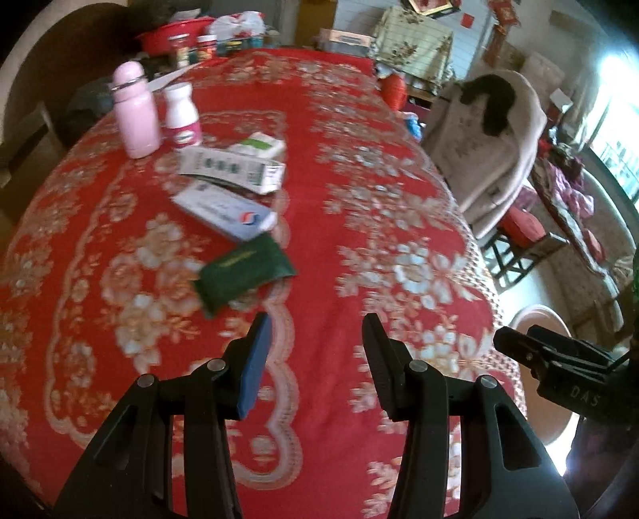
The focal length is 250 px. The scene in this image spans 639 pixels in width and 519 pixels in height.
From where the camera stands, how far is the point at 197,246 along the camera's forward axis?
229 millimetres

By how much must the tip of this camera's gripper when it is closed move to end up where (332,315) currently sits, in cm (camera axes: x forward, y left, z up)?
(7.8, -1.5, -1.2)

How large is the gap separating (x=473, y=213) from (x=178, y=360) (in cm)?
90.9

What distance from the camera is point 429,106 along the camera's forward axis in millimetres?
2170

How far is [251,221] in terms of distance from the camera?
22.9 centimetres

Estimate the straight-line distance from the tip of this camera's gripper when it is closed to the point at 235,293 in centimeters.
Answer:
8.7

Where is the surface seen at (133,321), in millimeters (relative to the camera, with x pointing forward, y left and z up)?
(175, 166, -56)

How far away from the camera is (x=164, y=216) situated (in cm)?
24.4

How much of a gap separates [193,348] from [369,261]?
18.4 centimetres

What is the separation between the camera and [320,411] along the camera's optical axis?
162 mm

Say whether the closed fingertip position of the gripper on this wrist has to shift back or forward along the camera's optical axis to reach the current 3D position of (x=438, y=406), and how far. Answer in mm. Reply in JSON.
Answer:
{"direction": "back", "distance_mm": 75}

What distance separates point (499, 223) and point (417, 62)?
207.7 cm

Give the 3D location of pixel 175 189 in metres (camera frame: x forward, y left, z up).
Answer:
(0.270, 0.181, 0.092)

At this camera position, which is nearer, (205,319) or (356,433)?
(356,433)

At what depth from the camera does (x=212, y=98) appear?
0.454 meters

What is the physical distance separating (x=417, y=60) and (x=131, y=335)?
10.088 ft

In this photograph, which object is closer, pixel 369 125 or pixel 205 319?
pixel 205 319

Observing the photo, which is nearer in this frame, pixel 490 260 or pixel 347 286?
pixel 347 286

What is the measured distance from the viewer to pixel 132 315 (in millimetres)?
177

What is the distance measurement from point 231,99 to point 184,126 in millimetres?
243

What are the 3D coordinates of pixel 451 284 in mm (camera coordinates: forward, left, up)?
(244, -151, -27)

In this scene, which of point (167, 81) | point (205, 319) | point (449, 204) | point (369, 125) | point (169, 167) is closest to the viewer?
point (205, 319)

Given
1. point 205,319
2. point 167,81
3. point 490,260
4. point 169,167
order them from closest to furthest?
point 205,319 → point 169,167 → point 167,81 → point 490,260

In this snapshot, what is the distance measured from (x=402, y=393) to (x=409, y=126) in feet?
4.241

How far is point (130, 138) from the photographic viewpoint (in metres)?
0.267

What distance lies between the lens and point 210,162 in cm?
23.8

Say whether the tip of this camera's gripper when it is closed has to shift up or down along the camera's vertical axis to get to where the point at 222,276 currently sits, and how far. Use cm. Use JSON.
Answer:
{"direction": "up", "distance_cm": 2.2}
